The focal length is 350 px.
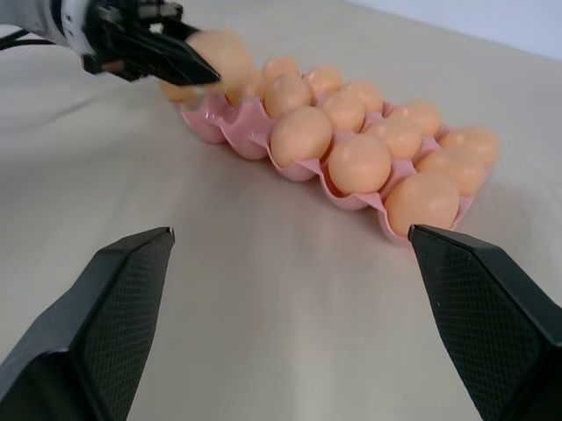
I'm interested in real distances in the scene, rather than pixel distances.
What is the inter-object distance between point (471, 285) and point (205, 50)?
0.207m

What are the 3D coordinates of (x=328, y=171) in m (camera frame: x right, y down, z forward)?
(0.036, -0.026, 0.236)

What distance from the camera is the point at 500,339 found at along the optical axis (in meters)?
0.064

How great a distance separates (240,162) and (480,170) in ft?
0.585

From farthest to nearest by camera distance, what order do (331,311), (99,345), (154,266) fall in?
(331,311) > (154,266) > (99,345)

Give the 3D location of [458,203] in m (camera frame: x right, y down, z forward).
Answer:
(0.114, -0.004, 0.215)

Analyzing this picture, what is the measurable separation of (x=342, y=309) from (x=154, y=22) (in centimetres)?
22.7

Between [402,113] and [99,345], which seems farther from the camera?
[402,113]

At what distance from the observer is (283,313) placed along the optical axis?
193 mm

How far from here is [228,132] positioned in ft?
0.879

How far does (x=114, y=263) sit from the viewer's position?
2.78 inches

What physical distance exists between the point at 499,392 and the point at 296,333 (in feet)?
0.422

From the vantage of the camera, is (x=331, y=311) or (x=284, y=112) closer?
(x=331, y=311)

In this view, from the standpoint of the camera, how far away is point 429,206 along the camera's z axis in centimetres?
20.9

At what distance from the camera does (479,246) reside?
0.249 ft

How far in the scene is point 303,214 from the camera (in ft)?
0.844

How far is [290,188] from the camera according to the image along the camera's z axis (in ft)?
0.905

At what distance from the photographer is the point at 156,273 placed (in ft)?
0.292

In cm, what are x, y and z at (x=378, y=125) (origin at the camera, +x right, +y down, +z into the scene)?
(7.4, -6.1, 25.1)

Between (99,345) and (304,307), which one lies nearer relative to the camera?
(99,345)

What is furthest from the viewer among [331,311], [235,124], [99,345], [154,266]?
[235,124]

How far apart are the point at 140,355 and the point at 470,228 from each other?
0.248 metres
